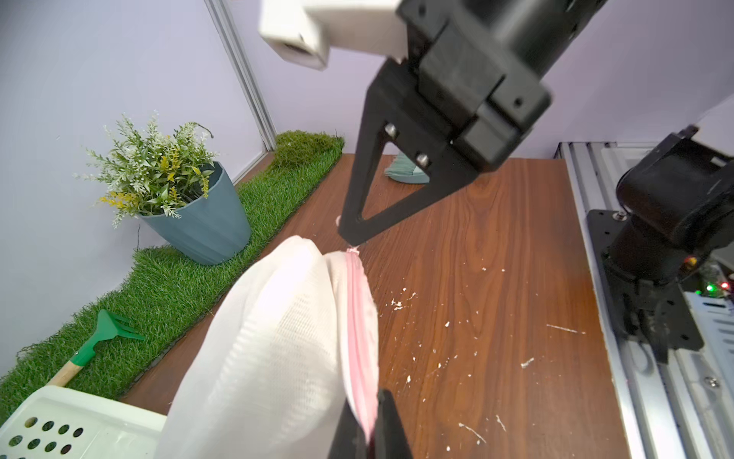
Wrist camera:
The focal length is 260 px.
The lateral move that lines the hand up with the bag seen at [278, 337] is 0.034 m to the left.
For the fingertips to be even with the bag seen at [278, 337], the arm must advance 0.012 m.
